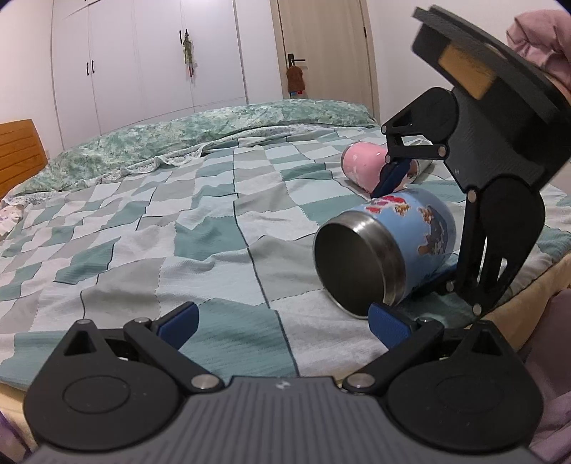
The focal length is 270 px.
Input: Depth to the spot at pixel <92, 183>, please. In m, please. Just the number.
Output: 0.759
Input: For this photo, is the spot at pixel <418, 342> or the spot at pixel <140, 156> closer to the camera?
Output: spot at pixel <418, 342>
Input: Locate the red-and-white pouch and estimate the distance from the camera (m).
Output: No red-and-white pouch in this image
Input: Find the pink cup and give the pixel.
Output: <364, 166>
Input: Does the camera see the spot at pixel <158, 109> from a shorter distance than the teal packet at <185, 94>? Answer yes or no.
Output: No teal packet in this image
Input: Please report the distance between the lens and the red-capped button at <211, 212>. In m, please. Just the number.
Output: Not in the image
